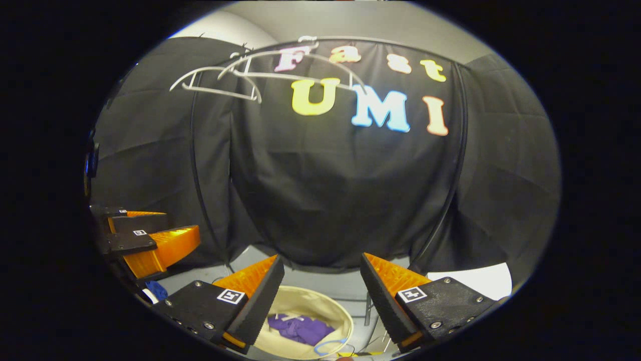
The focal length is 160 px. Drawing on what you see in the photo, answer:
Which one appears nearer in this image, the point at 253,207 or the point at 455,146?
the point at 455,146

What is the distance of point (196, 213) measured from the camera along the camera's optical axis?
860mm

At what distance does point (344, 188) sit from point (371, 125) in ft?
1.369

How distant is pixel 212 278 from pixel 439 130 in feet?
6.678

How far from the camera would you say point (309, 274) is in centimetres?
112.7

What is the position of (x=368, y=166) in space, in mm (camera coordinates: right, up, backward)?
(247, 103, -808)

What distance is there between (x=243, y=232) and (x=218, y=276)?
53.8cm

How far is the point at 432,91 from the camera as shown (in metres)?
0.677

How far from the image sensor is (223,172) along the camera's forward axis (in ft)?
3.193

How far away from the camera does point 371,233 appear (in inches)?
37.24

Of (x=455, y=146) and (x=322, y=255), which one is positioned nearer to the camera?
(x=455, y=146)

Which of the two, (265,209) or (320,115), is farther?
(265,209)

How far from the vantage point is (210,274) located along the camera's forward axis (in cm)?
91.3

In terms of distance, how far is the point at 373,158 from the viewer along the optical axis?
80.4 centimetres

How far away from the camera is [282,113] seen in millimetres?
883

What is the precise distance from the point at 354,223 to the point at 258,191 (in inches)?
25.38

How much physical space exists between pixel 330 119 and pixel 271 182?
53.9 cm

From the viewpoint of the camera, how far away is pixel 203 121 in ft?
2.466

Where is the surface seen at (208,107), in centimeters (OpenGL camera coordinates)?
(-75.2, 57.7, -74.7)

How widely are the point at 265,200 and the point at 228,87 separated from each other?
998mm

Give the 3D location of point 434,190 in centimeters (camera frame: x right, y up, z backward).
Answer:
(70.6, -4.3, -82.4)
